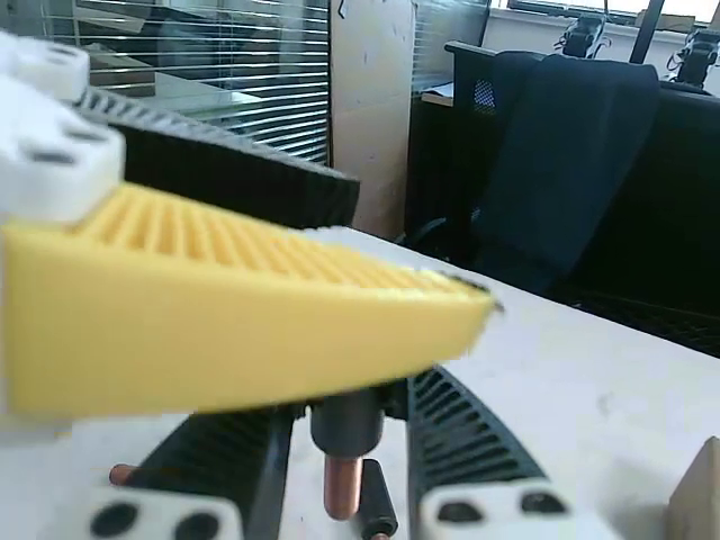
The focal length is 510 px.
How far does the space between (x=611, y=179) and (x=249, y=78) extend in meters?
0.750

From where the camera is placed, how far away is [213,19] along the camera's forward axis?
0.896m

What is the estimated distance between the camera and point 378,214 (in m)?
1.547

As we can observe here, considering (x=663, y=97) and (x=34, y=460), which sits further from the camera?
(x=663, y=97)

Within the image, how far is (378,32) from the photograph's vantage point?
4.062ft

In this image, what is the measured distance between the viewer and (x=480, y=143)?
1.971 ft

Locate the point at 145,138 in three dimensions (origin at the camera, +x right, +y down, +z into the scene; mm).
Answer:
(-43, -25, 98)

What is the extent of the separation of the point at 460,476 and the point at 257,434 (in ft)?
0.123

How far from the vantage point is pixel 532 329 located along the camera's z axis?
1.386 ft

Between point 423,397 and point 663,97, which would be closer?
point 423,397

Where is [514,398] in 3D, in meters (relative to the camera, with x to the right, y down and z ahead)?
(0.097, 0.087, 0.342)

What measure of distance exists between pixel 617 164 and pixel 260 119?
76.3 centimetres

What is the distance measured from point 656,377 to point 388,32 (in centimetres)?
114.0

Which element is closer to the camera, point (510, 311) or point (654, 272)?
point (510, 311)

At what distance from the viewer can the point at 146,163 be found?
0.101 metres

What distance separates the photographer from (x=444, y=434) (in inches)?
3.70

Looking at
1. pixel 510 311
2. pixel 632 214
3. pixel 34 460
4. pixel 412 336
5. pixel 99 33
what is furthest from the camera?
pixel 99 33

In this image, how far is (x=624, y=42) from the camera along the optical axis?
5.267 feet

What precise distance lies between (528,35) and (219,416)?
223.6cm

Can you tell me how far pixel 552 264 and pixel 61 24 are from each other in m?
0.735

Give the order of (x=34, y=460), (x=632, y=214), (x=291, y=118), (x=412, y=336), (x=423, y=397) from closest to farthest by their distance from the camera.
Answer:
1. (x=412, y=336)
2. (x=423, y=397)
3. (x=34, y=460)
4. (x=632, y=214)
5. (x=291, y=118)

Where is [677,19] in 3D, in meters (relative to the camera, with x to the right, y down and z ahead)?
(1.072, -0.875, 1.767)

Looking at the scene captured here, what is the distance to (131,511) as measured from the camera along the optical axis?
0.072m
